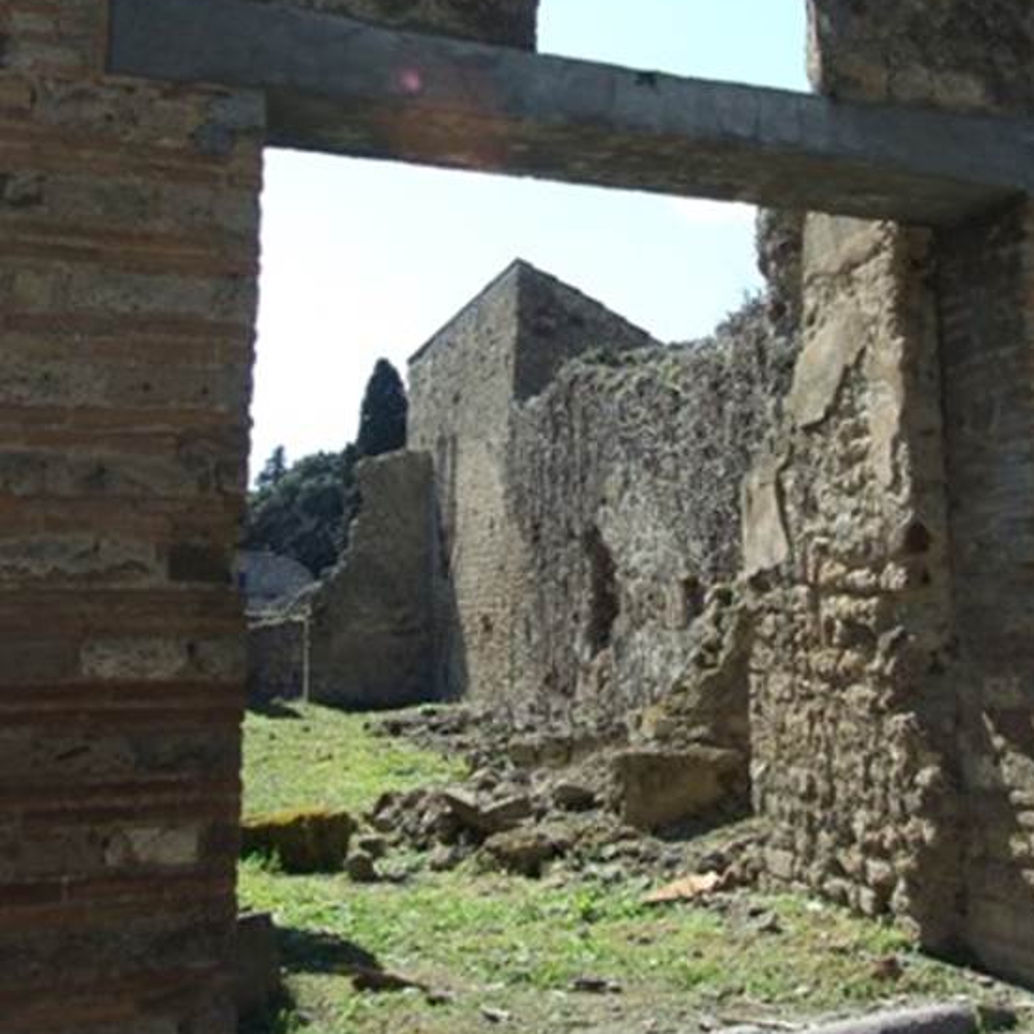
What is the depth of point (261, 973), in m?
5.426
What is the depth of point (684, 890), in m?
7.270
